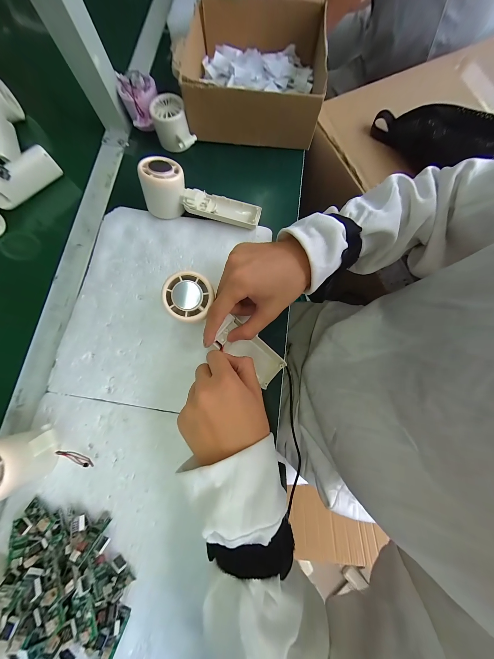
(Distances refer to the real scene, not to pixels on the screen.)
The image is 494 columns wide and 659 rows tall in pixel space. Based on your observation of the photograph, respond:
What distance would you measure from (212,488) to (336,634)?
14.6 centimetres

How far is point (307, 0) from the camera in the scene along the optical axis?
324mm

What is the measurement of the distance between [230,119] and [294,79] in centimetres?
16.0

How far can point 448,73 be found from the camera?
40.9cm

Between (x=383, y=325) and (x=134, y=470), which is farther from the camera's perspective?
(x=383, y=325)

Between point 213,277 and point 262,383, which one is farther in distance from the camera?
point 213,277

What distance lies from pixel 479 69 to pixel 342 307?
20.95 inches

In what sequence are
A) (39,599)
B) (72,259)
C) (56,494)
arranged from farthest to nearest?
(72,259)
(56,494)
(39,599)

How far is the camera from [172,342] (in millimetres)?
273

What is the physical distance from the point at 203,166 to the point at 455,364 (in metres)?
0.455

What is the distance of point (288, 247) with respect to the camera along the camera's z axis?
0.714 ft

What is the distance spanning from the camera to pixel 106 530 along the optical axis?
22.1 cm

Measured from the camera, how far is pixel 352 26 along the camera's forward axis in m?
0.578

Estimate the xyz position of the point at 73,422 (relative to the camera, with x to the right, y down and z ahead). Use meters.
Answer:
(-0.204, 0.110, 0.250)

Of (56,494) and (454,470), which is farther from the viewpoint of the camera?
(56,494)

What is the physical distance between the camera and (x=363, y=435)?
0.727ft

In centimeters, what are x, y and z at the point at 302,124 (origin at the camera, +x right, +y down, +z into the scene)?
(8.2, -30.5, 31.5)

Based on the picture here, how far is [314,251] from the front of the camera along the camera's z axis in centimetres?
21.3

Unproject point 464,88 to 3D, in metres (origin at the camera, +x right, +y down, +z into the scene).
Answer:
(0.440, -0.487, 0.427)

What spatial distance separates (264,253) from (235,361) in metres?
0.118

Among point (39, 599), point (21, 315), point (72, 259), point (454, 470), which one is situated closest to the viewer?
point (454, 470)

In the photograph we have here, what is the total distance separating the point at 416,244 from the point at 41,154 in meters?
0.552

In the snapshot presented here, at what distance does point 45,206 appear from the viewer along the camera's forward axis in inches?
14.01
